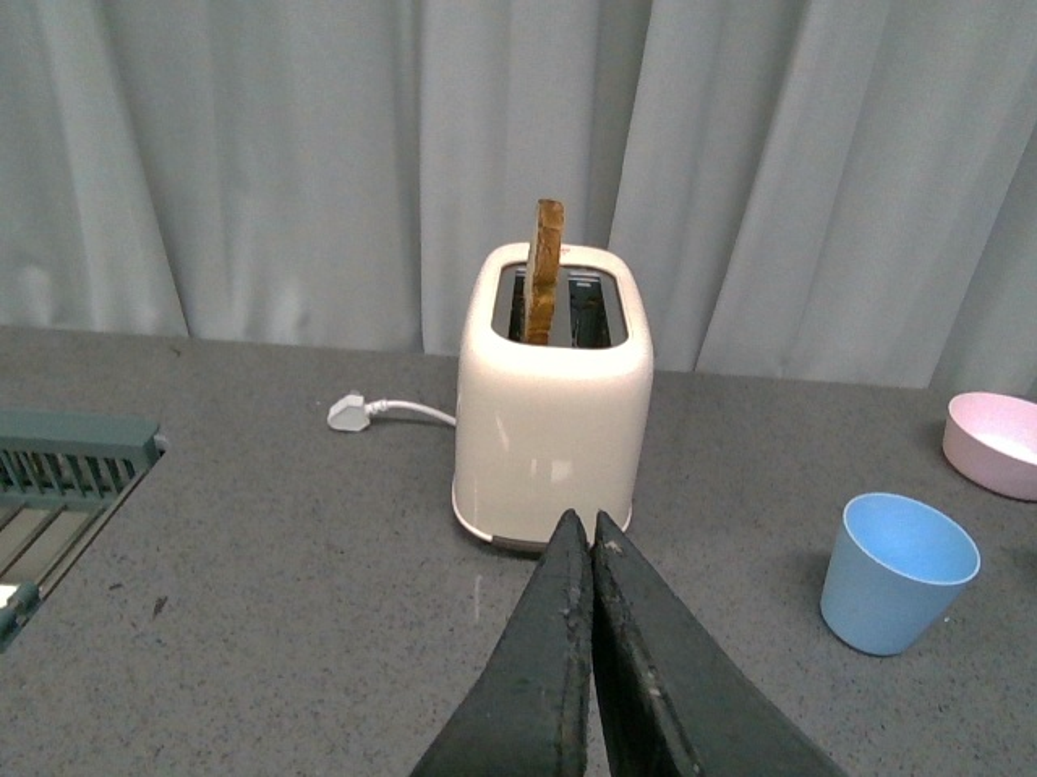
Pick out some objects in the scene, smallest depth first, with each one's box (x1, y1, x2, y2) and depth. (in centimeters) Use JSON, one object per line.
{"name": "bread slice", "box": [523, 199, 564, 345], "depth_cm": 38.8}
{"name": "white toaster", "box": [452, 243, 653, 550], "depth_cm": 41.2}
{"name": "blue cup", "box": [820, 492, 980, 656], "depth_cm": 42.8}
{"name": "green dish rack", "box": [0, 410, 160, 652], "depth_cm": 59.1}
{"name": "pink cup", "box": [943, 392, 1037, 500], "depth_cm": 63.3}

